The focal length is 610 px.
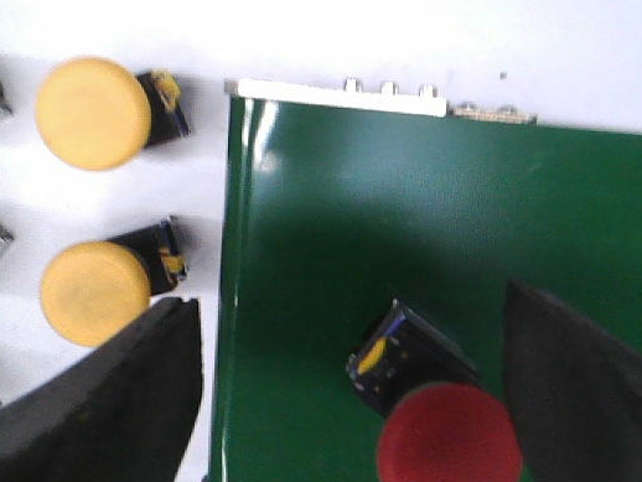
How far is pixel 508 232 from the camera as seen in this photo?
0.743 feet

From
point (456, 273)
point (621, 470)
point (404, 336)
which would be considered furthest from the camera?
point (456, 273)

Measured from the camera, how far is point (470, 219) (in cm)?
22.5

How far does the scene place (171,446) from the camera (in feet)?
0.351

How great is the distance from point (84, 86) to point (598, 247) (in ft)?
0.640

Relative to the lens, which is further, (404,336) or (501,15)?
(501,15)

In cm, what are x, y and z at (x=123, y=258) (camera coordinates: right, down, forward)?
(-7.0, 0.6, 22.3)

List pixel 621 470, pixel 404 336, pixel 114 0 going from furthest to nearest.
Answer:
pixel 114 0
pixel 404 336
pixel 621 470

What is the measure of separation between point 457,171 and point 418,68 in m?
0.082

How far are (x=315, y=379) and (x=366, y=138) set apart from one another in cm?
9.4

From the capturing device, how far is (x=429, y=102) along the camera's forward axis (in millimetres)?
215

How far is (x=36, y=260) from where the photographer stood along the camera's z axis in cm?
29.8

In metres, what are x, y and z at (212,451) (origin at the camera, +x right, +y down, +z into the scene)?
(-0.041, 0.081, 0.245)

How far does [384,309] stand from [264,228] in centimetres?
5.5

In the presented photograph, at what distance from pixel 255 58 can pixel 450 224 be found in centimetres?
12.4

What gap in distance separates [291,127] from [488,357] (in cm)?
11.6

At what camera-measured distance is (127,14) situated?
0.909 feet

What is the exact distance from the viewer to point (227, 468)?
0.796ft

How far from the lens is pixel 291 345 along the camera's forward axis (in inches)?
9.23

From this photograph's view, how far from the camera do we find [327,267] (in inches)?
9.00

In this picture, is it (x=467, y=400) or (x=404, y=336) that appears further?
(x=404, y=336)

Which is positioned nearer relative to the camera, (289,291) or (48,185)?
(289,291)

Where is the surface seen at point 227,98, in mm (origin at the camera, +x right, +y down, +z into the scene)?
(-44, -67, 284)
